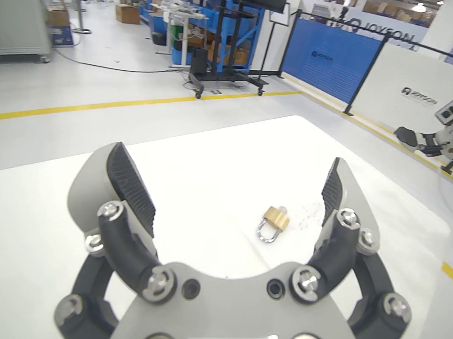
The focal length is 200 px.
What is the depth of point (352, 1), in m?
5.586
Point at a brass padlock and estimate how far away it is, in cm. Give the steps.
Location: (274, 217)
Endpoints: (263, 217), (283, 230)
Size in pixels = √((283 − 263)² + (230 − 217)²) = 24 px
True size ≈ 4.3 cm
Distance = focal length × true size ÷ size in pixels = 200 × 4.3 ÷ 24 = 35.8 cm
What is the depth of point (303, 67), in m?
3.574
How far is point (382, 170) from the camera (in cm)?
203.4
